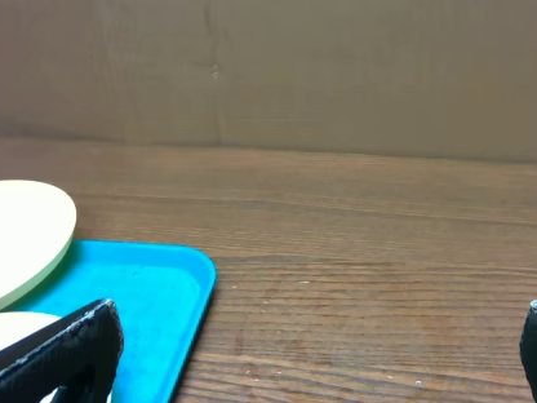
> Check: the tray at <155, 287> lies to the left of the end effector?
Yes.
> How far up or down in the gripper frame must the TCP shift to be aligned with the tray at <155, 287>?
6.7 inches down.
